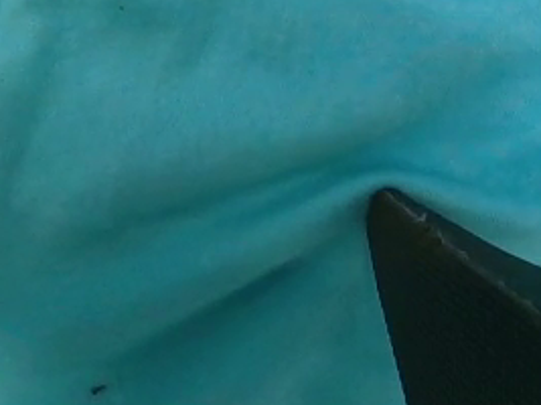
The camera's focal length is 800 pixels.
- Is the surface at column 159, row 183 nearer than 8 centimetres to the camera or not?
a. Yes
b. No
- b.
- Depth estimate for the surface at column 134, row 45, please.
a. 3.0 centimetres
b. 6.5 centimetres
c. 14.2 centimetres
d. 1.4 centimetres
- c.
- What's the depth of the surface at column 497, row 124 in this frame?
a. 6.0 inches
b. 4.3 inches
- a.
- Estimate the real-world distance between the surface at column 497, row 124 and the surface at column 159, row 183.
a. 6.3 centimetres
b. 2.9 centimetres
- a.
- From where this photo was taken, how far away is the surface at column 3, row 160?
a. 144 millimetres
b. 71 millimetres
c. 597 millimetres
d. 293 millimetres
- a.
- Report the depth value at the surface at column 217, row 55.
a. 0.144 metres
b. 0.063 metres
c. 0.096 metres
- a.
